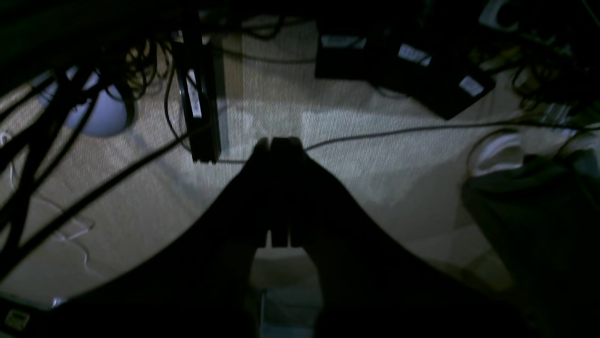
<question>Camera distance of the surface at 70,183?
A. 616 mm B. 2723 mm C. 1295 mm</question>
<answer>A. 616 mm</answer>
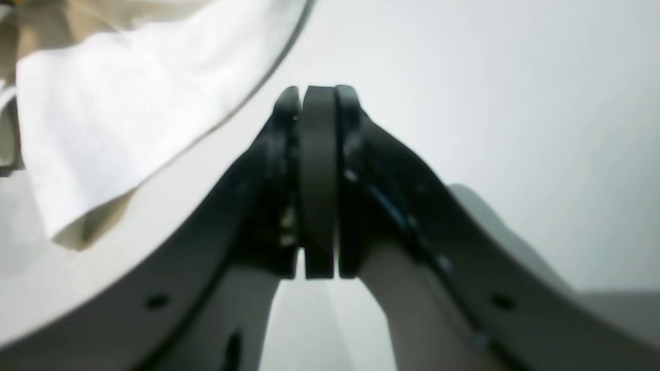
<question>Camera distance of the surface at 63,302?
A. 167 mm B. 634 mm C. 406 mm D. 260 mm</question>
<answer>D. 260 mm</answer>
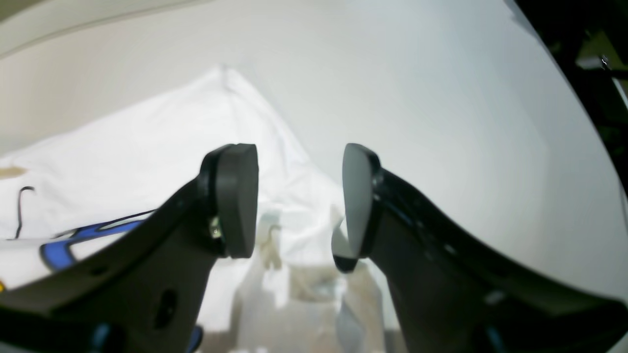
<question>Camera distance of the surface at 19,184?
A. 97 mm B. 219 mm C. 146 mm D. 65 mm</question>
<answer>B. 219 mm</answer>
